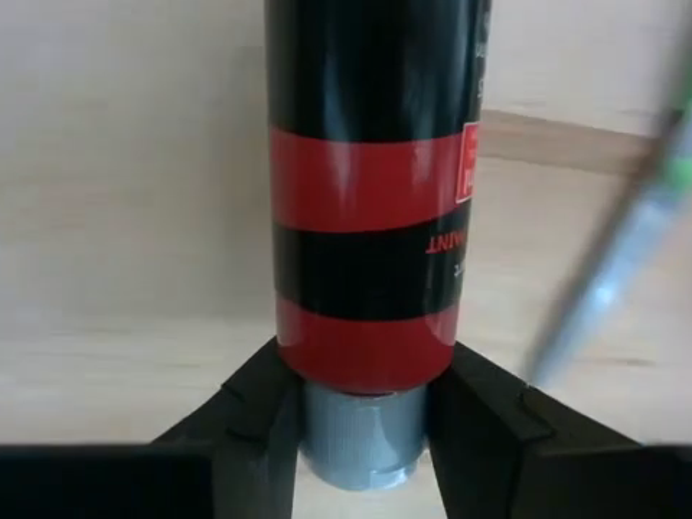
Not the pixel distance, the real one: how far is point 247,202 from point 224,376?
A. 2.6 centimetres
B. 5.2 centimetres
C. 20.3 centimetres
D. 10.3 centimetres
B
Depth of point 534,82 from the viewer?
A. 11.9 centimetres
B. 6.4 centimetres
A
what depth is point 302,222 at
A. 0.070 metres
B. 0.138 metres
A
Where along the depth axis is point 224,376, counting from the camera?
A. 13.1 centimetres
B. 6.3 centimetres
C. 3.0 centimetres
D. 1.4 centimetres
A
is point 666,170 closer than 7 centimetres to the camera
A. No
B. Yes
A
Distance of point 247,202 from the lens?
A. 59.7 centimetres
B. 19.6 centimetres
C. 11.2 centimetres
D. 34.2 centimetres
C
